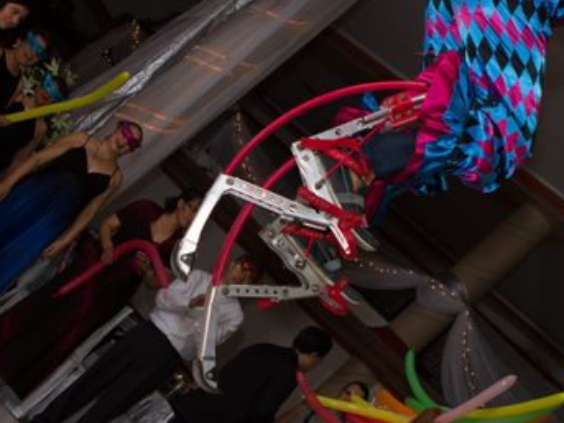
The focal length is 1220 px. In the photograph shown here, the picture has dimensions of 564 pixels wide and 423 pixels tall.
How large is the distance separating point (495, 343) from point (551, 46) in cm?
189

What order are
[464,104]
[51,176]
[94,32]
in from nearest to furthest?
[464,104]
[51,176]
[94,32]

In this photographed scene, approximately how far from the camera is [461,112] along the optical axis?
2721 millimetres

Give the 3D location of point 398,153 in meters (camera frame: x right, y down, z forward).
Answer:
(0.26, -0.13, 2.71)

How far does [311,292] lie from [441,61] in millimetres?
640

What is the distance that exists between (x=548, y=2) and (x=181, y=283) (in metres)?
2.01

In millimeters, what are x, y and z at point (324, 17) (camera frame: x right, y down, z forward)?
(165, -744, 4697)

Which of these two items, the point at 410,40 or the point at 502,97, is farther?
the point at 410,40

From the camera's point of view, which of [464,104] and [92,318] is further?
[92,318]

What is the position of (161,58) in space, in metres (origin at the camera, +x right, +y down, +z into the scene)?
(-0.44, -0.56, 4.53)

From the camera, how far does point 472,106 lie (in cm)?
279

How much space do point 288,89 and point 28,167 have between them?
123 inches

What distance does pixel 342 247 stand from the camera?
2.81 m

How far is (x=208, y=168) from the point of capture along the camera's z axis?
6.28m

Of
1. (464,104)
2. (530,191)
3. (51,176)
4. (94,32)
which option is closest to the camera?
(464,104)

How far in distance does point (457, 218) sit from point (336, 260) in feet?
12.7

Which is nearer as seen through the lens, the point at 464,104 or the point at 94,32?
the point at 464,104

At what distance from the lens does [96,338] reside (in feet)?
16.2

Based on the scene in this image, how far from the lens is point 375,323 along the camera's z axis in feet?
11.9

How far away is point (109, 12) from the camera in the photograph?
7224 millimetres

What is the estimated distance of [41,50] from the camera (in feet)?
14.7

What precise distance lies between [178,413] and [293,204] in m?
2.09

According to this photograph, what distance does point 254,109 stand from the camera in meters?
7.29
